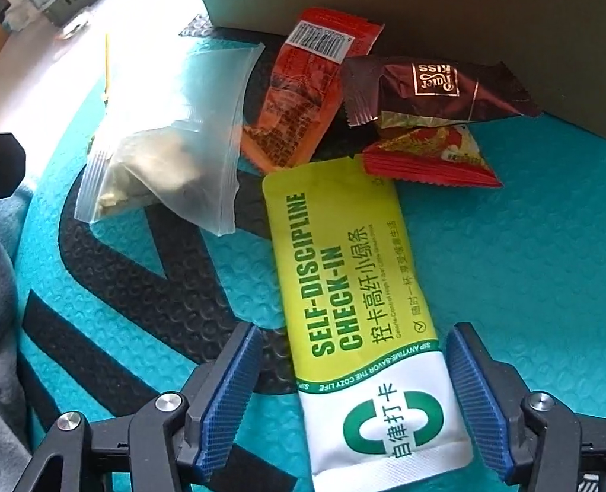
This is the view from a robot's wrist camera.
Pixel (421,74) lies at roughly 10 cm from the camera.
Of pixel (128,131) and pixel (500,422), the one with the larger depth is pixel (128,131).
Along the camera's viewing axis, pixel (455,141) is 11 cm out.
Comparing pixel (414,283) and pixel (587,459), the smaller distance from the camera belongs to pixel (587,459).
